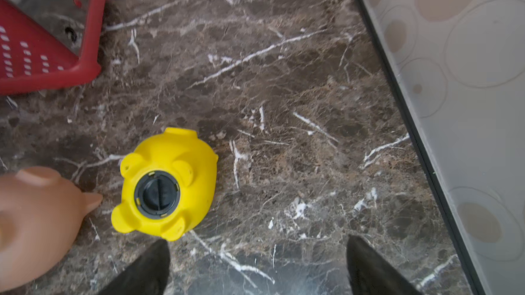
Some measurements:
Question: what sideways move puts the gripper in line with the peach-pink rounded plastic piggy bank at (32, 208) (inches)? No need to be exact. Answer in a sentence.
Answer: Measured sideways from the fingers, the position of the peach-pink rounded plastic piggy bank at (32, 208) is 9 in to the left.

Question: Project the fingertip-to-peach-pink rounded plastic piggy bank at (32, 208) vector onto the approach axis: how long is it (inches)? No need to be exact. Answer in a sentence.
Answer: The gripper's remaining advance to be level with the peach-pink rounded plastic piggy bank at (32, 208) is 3 in.

